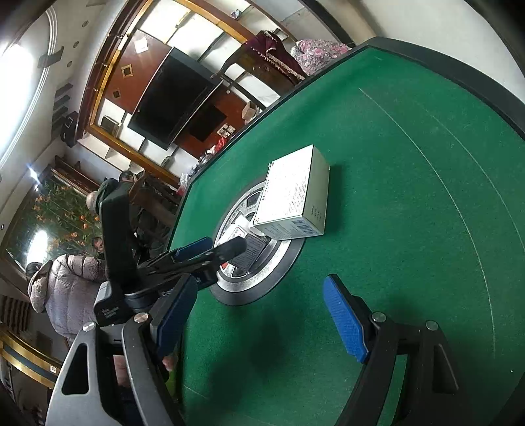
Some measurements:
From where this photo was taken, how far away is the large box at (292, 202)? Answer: 8.0 in
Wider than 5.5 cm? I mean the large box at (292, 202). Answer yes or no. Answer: yes
